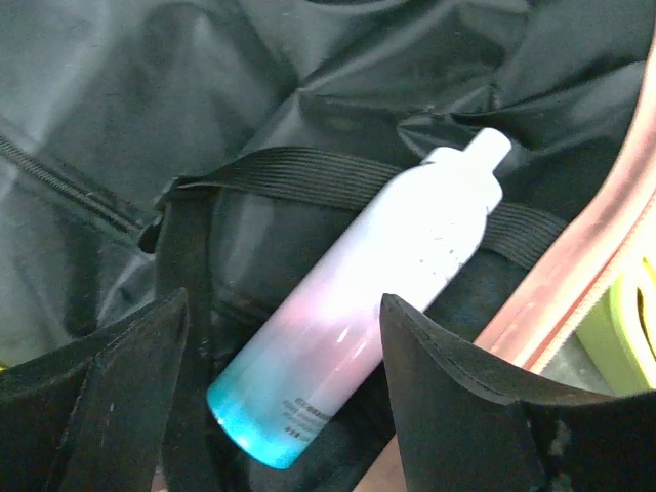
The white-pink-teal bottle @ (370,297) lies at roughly 0.162 m from the camera.
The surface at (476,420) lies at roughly 0.068 m from the camera.
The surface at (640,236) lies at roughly 0.155 m from the camera.
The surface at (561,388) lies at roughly 0.072 m from the camera.
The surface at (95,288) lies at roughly 0.172 m from the camera.
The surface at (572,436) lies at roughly 0.049 m from the camera.
